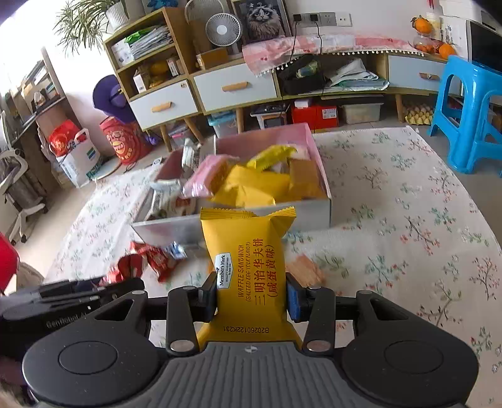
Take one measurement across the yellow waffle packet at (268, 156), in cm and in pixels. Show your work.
Physical span ≈ 6.8 cm
Edge pixels: (247, 167), (291, 146)
Span in the image = √((291 - 247)² + (167 - 146)²) = 49 px
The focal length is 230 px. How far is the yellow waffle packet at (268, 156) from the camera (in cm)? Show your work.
Depth = focal length × physical span / span in the image = 230 × 6.8 / 49 = 31.9 cm
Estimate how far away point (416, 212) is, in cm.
24.4
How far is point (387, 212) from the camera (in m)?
0.259
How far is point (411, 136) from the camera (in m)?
0.357
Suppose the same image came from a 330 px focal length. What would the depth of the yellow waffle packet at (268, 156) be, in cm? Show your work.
Depth = focal length × physical span / span in the image = 330 × 6.8 / 49 = 45.8 cm
